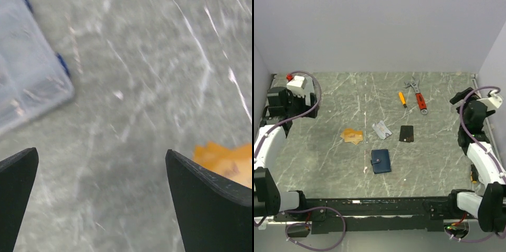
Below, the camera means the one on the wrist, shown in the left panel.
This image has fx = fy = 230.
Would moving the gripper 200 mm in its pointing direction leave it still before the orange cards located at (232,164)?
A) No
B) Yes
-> A)
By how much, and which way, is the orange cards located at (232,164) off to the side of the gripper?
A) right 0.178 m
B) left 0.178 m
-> A)
